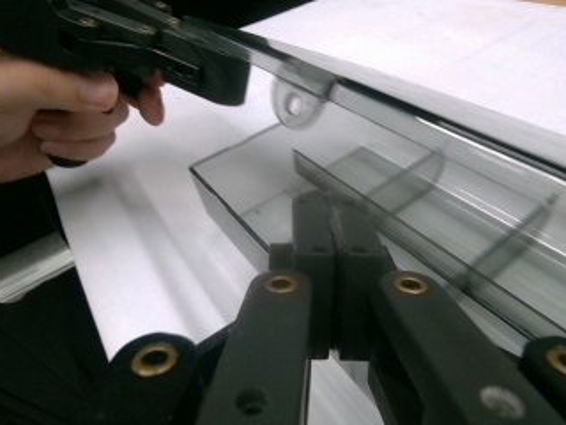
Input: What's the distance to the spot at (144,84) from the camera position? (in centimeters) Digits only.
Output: 20.5
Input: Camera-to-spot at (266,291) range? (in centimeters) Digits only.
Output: 7.2
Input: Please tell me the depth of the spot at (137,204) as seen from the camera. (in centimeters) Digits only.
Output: 25.3
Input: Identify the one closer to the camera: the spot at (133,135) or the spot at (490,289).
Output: spot at (490,289)
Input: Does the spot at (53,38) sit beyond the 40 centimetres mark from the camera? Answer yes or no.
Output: No
